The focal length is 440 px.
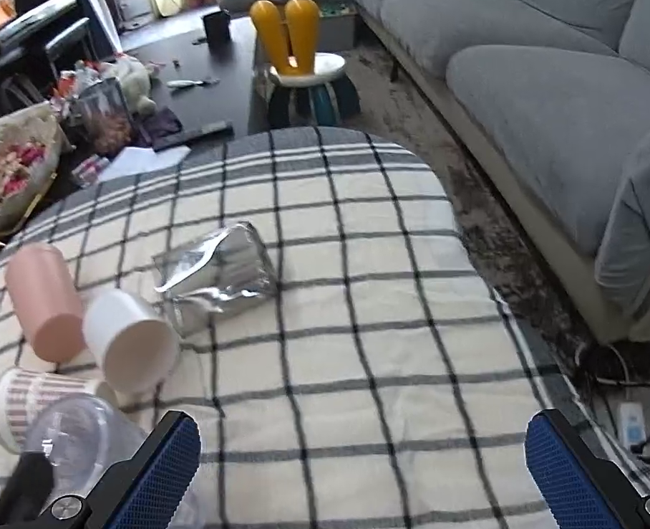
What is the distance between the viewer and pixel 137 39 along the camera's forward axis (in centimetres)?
337.9

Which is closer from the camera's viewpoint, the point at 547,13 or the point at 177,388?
the point at 177,388

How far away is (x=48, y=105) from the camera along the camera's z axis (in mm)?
748

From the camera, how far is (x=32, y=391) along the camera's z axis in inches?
10.56

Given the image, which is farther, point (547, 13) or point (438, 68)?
point (547, 13)

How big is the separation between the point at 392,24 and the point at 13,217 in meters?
1.339

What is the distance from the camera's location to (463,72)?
0.970 metres

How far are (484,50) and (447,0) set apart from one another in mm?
537

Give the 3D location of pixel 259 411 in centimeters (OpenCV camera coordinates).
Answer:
(-4.9, 10.6, 30.8)

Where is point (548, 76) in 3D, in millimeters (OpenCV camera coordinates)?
(484, -428, 826)

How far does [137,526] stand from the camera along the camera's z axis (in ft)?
0.238

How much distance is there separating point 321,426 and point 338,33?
2293mm

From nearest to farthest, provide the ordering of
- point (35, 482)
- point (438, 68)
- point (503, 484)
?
point (35, 482), point (503, 484), point (438, 68)

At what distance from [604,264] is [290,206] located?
44.5cm

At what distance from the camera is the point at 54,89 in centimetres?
219.5

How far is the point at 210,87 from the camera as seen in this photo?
995mm

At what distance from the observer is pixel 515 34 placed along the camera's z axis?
42.84 inches

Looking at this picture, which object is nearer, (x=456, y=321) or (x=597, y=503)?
(x=597, y=503)

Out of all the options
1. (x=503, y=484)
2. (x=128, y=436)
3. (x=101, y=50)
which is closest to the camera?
(x=128, y=436)

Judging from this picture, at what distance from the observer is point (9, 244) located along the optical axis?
51.0cm

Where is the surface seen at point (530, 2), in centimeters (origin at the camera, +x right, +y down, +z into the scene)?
(77.4, -104.9, 137.5)

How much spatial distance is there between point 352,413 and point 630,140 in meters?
0.693

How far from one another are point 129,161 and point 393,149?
0.516 meters
